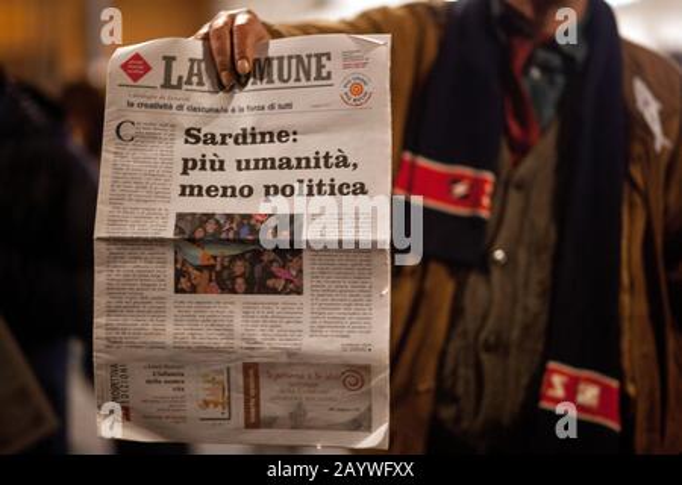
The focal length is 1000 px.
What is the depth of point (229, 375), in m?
1.042
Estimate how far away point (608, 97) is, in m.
1.217
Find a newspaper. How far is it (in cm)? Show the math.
Position in the image: (215, 259)
Endpoints: (234, 441), (264, 44)
Apparent span = √((264 - 234)² + (441 - 44)²) = 398 px
Physical span ≈ 41.0 cm
Depth = focal length · physical span / apparent span = 1000 · 41.0 / 398 = 103.0 cm
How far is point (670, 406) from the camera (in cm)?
121.3
